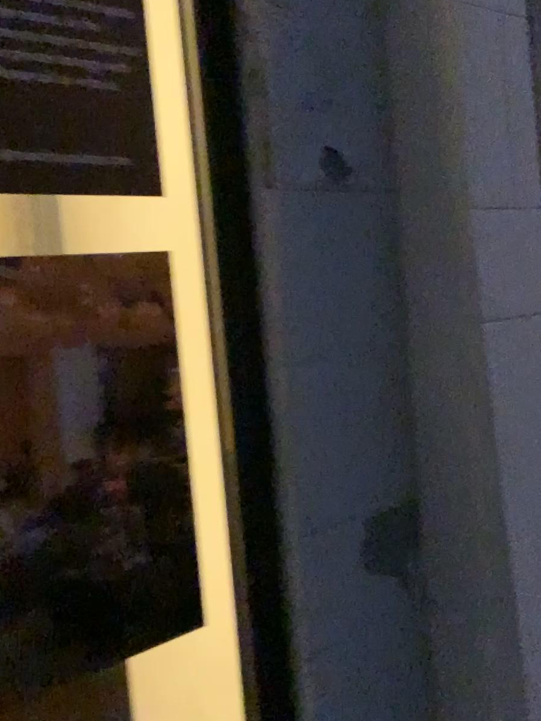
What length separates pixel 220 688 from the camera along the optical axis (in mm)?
1750

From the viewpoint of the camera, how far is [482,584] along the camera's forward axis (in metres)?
1.75

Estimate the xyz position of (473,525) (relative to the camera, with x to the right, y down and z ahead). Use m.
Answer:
(0.37, 0.30, 1.74)

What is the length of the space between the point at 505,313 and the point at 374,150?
387mm

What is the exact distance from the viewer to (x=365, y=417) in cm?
174

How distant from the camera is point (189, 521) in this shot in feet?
5.55

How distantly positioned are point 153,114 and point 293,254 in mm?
324

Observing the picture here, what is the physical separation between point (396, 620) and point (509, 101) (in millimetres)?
1014

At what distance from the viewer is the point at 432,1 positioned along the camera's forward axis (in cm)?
169

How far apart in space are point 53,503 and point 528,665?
98cm

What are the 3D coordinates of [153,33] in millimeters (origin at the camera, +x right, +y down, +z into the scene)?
(-188, -525, 1542)

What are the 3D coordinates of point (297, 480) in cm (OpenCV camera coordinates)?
(5, 20, 164)

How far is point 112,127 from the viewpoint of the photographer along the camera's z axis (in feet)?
4.61

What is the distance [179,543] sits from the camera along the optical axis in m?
1.59

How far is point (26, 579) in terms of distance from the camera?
4.32ft

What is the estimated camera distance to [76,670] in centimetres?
139

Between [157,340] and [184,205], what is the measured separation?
23cm
